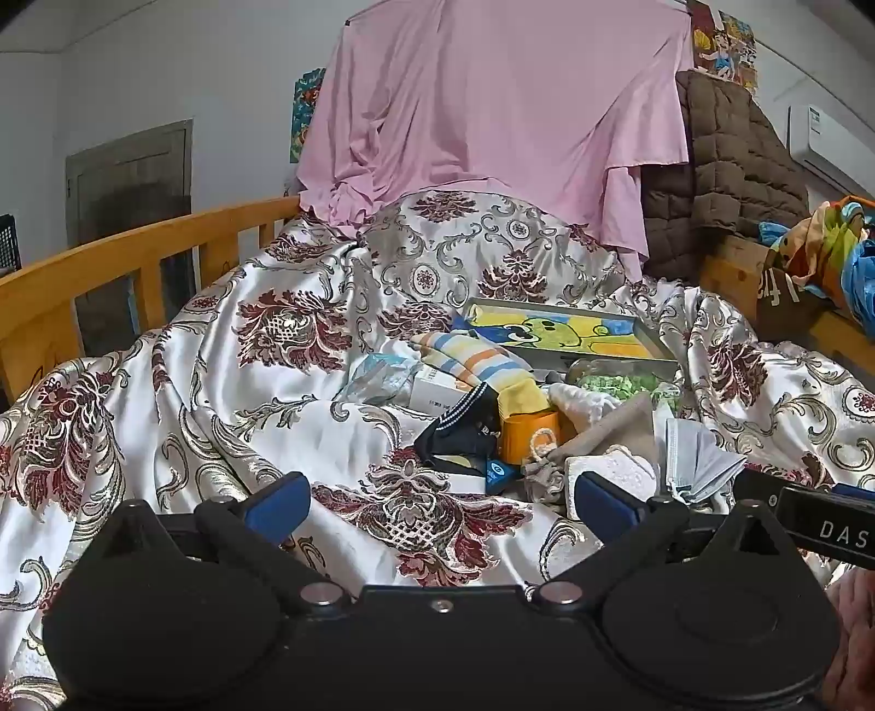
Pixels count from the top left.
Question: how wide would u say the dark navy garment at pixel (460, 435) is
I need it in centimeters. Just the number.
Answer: 6.2

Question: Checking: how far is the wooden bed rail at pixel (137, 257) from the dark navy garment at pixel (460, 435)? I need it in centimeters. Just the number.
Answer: 49.0

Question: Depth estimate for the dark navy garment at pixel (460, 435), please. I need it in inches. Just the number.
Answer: 15.6

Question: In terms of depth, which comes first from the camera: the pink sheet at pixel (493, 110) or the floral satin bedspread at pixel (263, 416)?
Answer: floral satin bedspread

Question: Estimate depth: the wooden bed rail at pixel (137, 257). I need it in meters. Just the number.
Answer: 0.429

